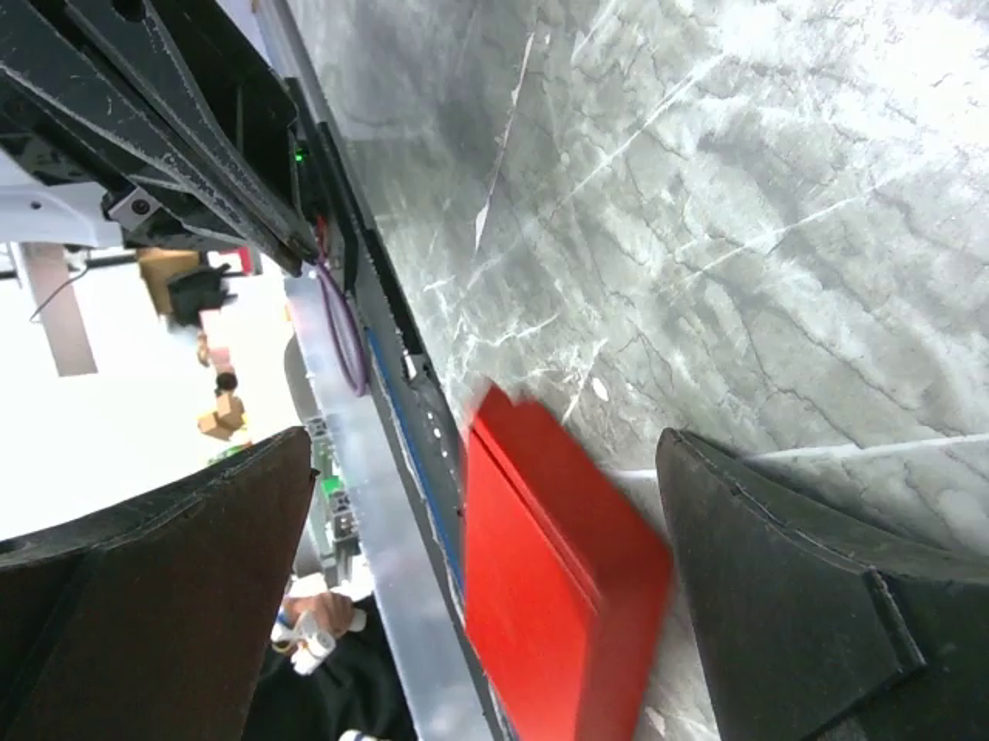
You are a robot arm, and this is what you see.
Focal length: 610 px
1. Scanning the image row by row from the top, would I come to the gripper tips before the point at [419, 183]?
no
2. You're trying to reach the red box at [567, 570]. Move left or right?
right
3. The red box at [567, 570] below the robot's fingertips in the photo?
yes
